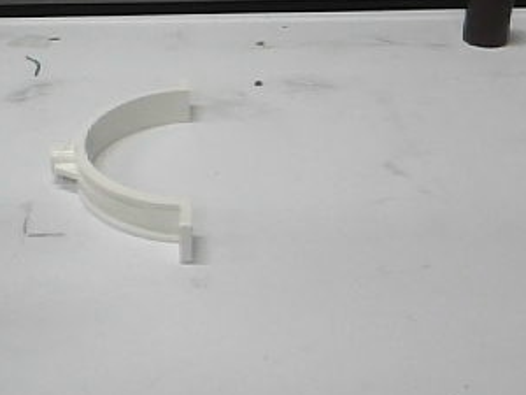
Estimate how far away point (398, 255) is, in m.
0.39
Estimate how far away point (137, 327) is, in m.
0.35
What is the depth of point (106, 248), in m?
0.39
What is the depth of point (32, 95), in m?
0.54
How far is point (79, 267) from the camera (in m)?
0.38
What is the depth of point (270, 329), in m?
0.34
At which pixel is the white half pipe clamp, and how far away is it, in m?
(134, 213), 0.399 m
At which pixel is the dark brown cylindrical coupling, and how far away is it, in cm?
(490, 6), 57.7 cm
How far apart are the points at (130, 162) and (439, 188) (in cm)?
16.2
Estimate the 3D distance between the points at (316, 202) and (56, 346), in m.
0.15
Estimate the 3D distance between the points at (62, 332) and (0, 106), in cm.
21.2
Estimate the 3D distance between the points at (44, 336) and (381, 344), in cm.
13.3
